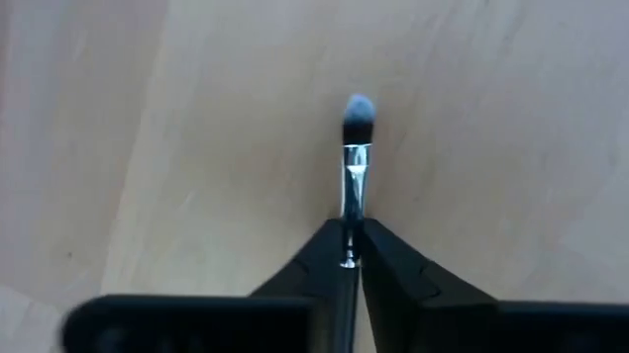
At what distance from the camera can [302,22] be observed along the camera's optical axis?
0.076 m

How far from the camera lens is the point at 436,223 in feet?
0.294

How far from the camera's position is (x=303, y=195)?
0.299 feet

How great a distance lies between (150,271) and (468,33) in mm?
114

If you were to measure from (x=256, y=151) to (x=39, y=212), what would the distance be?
0.254 ft

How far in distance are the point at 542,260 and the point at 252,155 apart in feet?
0.287

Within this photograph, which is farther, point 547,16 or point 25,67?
point 25,67

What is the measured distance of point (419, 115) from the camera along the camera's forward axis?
80 millimetres

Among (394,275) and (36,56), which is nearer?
(394,275)

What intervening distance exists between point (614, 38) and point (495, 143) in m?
0.031

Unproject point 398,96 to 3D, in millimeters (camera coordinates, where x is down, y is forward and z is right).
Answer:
(-20, 78, 21)

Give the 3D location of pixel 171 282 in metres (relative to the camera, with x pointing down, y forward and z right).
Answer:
(0.035, 0.105, -0.047)

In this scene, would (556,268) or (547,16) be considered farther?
(556,268)

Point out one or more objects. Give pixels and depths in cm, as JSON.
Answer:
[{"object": "brush", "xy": [356, 155], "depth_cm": 8.9}]

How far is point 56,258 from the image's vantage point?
0.109 m

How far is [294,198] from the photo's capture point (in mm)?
92

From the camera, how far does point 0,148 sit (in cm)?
9.9

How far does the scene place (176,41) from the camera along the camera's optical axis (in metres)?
0.082
